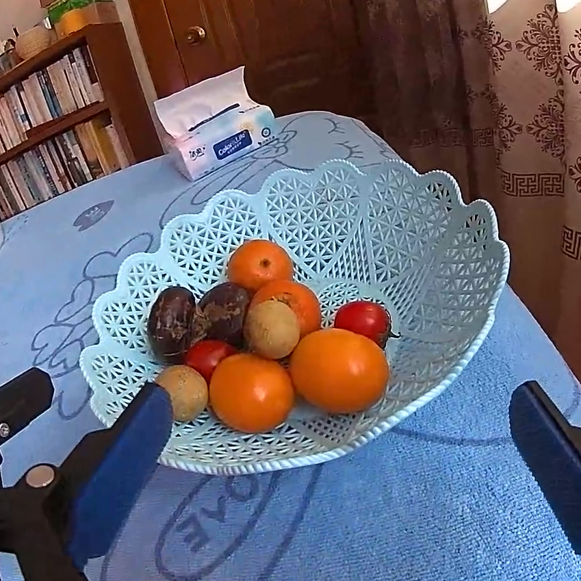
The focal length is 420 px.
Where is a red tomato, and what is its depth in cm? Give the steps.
Pixel: (362, 316)
Edges: (340, 308), (391, 330)
Span in pixels = sqrt((391 - 340)**2 + (330 - 308)**2) = 56 px
Actual span ~ 2.7 cm
Distance = focal length * actual span / span in pixels = 420 * 2.7 / 56 = 20.2 cm
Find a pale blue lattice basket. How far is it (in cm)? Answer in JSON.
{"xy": [384, 233], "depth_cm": 26.3}
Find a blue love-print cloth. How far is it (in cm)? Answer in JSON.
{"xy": [411, 569], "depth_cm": 11.8}
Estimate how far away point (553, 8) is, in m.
0.555
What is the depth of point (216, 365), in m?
0.199
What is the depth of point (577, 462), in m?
0.069
